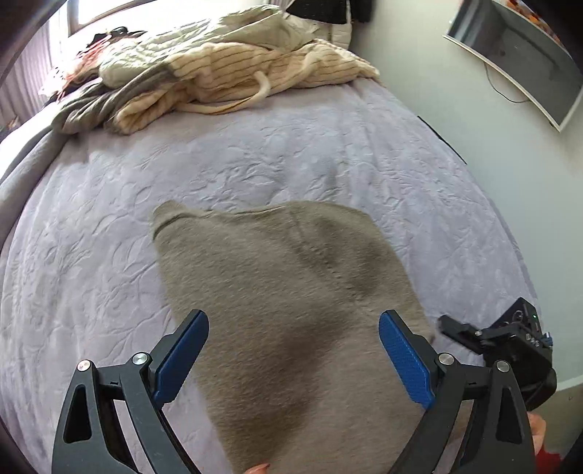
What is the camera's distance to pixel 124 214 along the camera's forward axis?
0.718ft

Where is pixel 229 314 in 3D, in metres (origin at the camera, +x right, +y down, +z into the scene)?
(-0.048, 0.051, 0.162)

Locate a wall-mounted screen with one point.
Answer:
(521, 54)

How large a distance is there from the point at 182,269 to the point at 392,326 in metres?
0.167

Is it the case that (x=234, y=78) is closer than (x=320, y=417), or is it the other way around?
(x=320, y=417)

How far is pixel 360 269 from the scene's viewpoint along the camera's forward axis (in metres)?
0.213

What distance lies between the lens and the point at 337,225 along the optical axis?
0.765ft

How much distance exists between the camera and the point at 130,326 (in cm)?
17.4

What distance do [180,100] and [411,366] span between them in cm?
48.6

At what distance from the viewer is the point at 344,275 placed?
0.678ft

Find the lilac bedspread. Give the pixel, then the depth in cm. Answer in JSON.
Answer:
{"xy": [109, 226], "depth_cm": 21.1}

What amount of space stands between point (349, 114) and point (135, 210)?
40.0 centimetres

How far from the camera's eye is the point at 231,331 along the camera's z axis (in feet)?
0.510

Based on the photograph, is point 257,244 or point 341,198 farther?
point 341,198

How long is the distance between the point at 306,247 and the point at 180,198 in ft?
0.519

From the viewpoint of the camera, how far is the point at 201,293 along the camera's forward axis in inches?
6.59

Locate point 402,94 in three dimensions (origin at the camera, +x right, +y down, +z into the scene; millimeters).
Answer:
(702, -979, 1069)

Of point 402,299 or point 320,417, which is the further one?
point 402,299

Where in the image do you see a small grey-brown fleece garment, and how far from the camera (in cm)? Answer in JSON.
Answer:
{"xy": [284, 291], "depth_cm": 18.2}

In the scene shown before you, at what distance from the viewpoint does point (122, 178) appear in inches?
9.37
